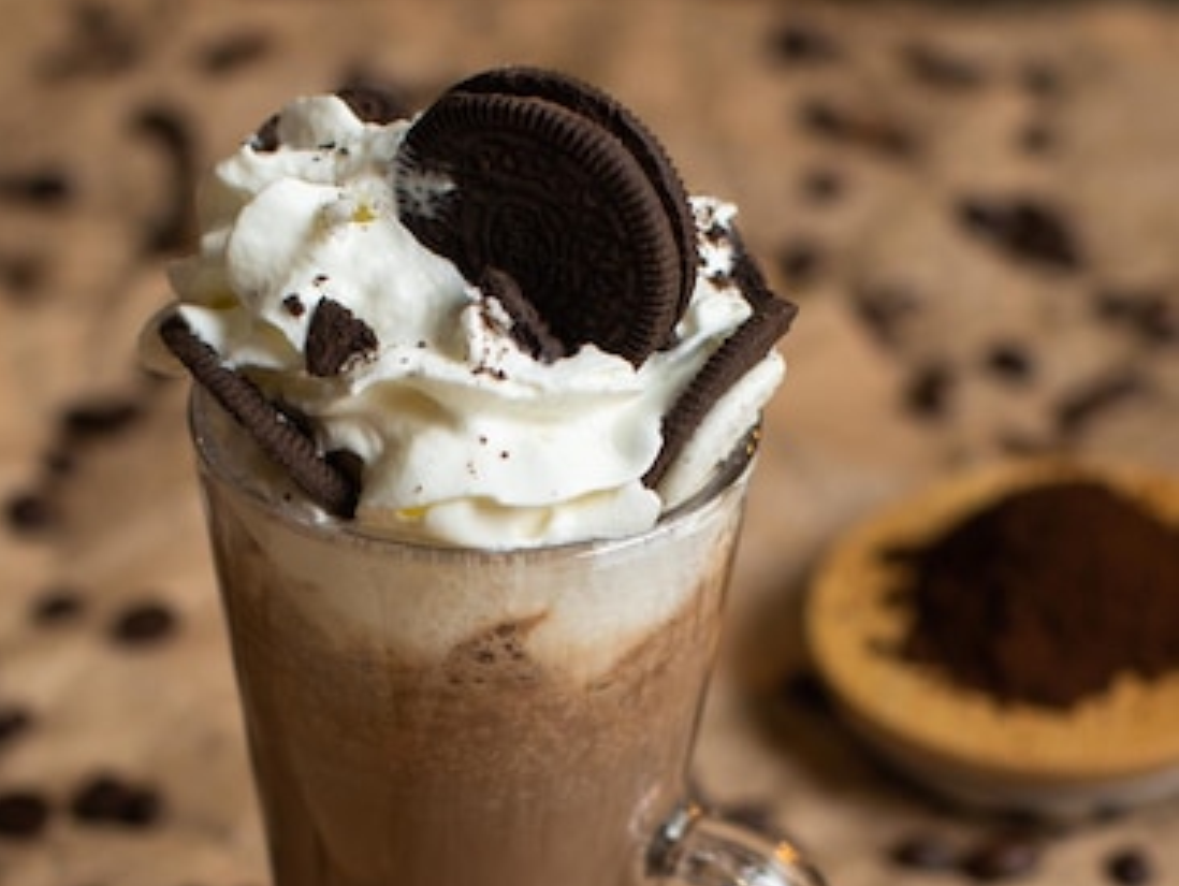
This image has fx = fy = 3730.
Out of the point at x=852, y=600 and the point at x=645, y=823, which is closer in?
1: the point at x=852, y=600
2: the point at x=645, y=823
2: the point at x=645, y=823
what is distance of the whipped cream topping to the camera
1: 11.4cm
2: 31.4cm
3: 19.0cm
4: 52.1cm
4: 52.1cm
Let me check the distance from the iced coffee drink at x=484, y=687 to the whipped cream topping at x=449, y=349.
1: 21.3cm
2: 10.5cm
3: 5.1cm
3: 5.1cm
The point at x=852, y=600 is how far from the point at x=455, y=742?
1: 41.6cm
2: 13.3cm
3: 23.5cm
3: 23.5cm
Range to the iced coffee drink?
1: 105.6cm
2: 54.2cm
2: 54.2cm
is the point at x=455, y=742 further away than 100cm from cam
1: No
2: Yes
1: No
